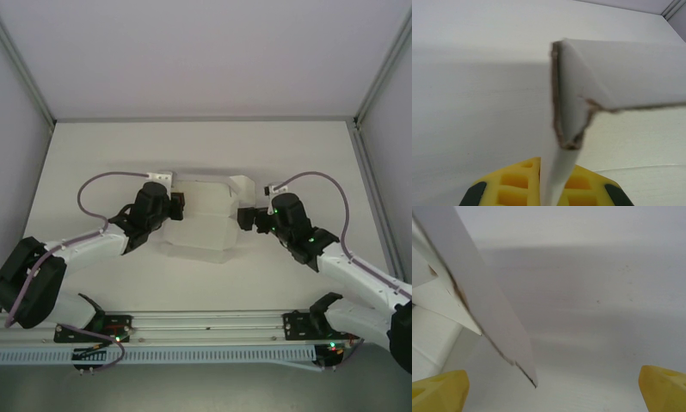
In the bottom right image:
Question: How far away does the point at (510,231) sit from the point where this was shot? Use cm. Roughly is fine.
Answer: The camera is 37 cm from the point at (510,231).

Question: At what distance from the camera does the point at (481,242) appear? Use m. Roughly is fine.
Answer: Around 0.38 m.

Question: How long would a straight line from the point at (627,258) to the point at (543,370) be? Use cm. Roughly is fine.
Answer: About 21 cm apart.

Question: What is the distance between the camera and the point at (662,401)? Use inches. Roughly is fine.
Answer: 3 in from the camera.

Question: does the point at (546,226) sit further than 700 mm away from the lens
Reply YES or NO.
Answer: NO

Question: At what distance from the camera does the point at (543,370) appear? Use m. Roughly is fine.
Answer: About 0.22 m.

